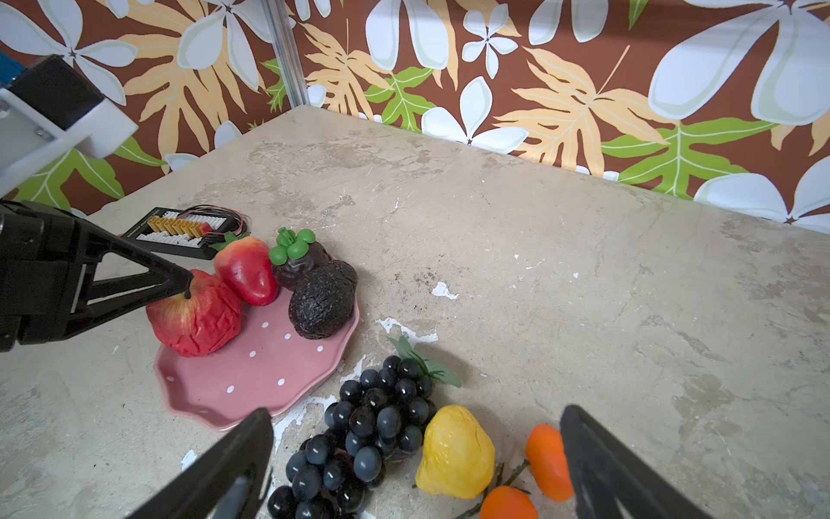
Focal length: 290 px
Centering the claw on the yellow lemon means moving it 0.028 meters right and 0.108 meters down.
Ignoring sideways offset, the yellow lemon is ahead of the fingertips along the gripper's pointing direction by 0.058 meters.
